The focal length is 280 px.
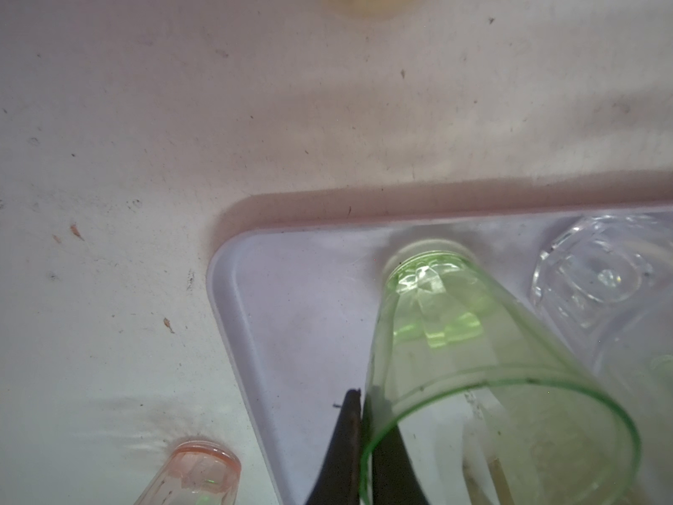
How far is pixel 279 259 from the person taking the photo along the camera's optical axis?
14.7 cm

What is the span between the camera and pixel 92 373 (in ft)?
0.662

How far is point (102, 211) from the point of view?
14.8 cm

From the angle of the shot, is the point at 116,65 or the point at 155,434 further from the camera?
the point at 155,434

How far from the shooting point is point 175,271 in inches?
6.25

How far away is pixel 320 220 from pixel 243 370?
0.359 feet

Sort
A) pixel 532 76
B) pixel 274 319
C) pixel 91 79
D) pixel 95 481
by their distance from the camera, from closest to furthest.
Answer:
pixel 532 76, pixel 91 79, pixel 274 319, pixel 95 481

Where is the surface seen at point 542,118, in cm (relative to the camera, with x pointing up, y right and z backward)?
(5.1, 8.4, -10.6)

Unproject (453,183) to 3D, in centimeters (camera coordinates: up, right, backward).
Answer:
(2.9, 5.3, -12.2)

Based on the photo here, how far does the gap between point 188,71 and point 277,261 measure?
0.083m

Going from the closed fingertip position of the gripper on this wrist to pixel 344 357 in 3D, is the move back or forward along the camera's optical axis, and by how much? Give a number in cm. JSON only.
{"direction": "forward", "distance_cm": 7.8}

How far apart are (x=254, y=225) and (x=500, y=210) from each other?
0.117m

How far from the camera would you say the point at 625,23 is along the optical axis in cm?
9.0

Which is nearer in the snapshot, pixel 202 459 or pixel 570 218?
pixel 570 218

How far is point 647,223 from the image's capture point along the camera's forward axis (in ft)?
0.369

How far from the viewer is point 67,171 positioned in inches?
5.55

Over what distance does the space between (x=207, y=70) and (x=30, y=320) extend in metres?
0.180

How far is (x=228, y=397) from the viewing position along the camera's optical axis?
0.658 feet

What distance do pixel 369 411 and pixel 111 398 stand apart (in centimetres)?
21.6

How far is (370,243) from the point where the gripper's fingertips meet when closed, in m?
0.069

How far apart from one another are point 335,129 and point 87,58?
99 millimetres

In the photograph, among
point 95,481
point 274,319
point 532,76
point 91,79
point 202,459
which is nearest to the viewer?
point 532,76

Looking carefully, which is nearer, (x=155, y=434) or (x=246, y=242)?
(x=246, y=242)

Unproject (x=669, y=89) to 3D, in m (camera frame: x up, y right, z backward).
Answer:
(0.059, 0.129, -0.096)

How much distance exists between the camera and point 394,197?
128mm

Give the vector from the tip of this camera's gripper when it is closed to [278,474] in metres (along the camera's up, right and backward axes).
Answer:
(-0.114, -0.054, -0.134)

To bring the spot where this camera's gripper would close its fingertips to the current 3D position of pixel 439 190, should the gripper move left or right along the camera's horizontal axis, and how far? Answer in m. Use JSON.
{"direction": "right", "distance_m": 0.038}
